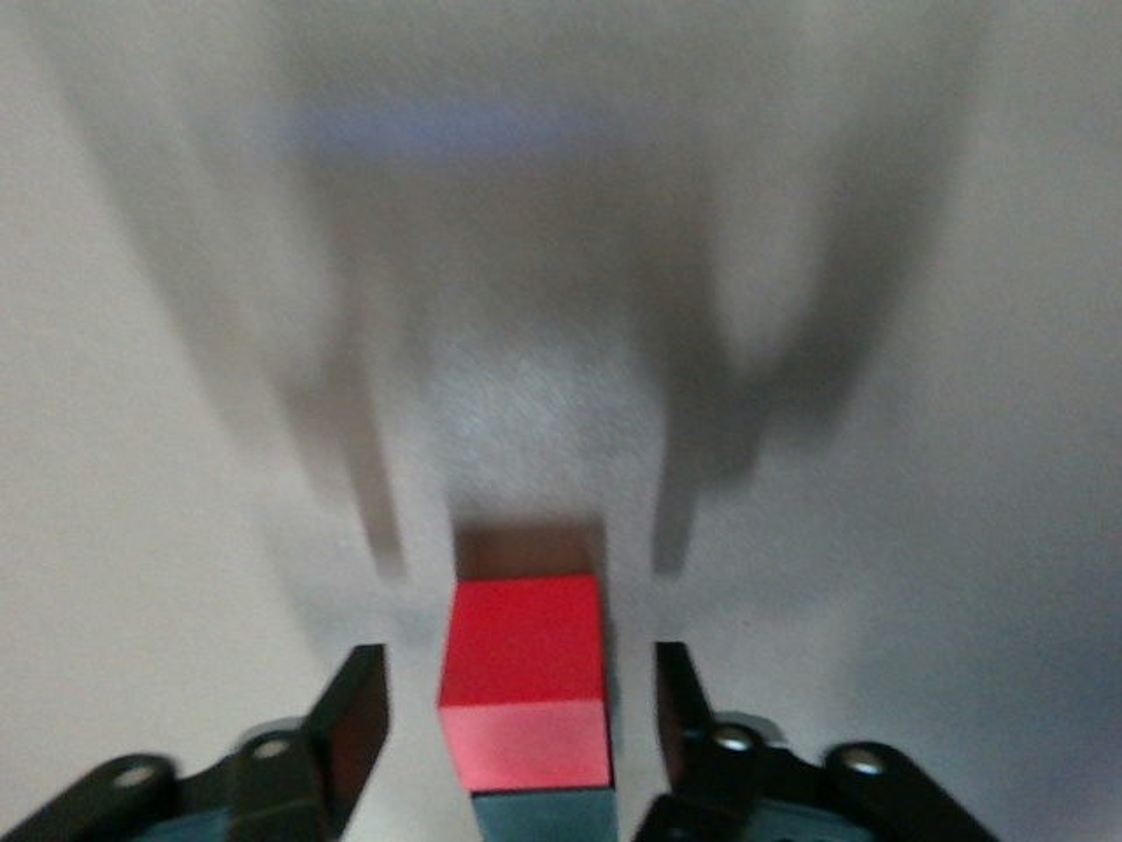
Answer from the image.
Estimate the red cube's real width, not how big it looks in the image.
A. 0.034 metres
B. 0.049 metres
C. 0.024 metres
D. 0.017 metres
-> A.
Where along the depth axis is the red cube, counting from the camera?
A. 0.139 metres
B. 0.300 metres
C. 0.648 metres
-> A.
